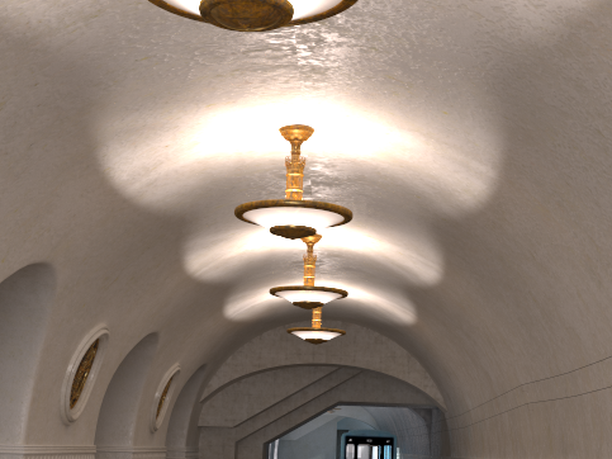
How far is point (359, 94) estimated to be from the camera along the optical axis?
28.3 feet

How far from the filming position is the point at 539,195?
877cm

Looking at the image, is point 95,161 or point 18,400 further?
point 18,400

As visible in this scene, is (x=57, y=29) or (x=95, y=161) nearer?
(x=57, y=29)

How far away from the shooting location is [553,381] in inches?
474

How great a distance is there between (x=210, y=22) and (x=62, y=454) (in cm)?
882

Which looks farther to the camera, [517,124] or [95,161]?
[95,161]

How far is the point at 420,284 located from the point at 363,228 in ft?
7.82

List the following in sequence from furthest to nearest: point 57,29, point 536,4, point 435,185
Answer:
point 435,185, point 57,29, point 536,4

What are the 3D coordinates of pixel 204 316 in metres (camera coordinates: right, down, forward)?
(-1.62, 1.38, 17.83)

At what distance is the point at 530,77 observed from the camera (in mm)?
6981

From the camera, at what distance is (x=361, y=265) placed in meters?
16.3

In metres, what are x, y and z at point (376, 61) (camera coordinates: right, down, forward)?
(0.49, -1.15, 7.84)

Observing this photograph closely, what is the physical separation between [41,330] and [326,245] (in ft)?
16.7

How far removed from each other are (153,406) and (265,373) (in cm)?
660

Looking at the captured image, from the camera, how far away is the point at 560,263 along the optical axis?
958 cm

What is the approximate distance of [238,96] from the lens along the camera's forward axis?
344 inches

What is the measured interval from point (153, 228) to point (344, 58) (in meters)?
4.31

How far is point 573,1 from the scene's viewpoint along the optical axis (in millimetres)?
5804

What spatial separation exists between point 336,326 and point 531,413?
1026 centimetres

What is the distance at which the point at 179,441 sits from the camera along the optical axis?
22.9 m

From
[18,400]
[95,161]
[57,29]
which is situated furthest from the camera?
[18,400]

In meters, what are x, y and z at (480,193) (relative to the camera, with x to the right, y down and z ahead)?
(1.52, -0.31, 9.85)
